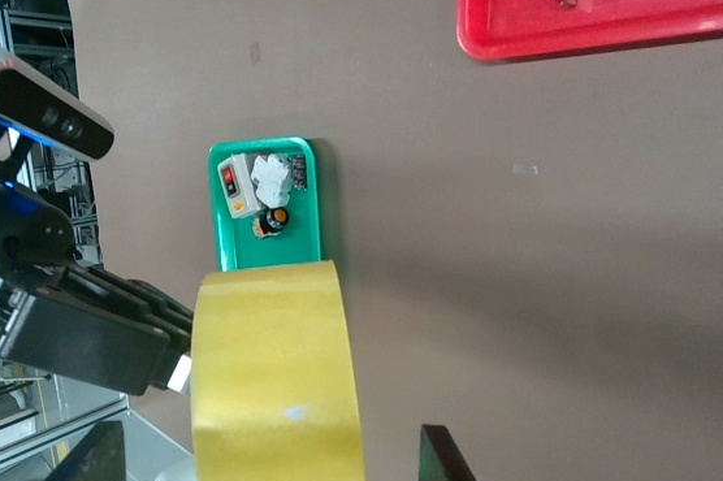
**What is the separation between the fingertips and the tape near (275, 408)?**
0.011 meters, roughly.

